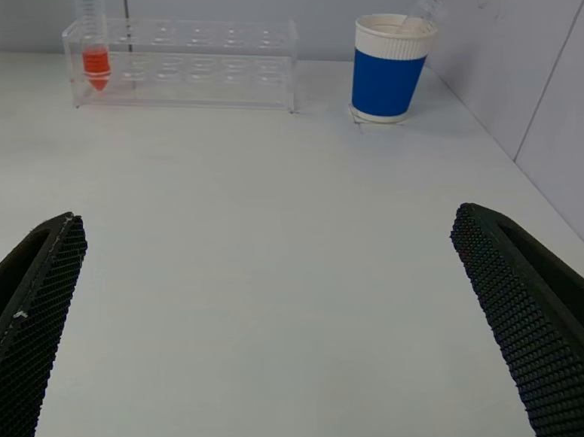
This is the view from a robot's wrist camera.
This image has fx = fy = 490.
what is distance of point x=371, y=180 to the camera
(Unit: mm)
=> roughly 432 millimetres
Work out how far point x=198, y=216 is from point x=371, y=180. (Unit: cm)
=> roughly 15 centimetres
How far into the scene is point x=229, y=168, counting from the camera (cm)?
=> roughly 43 centimetres
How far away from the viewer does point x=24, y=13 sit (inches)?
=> roughly 24 inches
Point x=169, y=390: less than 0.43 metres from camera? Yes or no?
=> yes
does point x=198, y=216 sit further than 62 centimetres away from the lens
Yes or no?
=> no
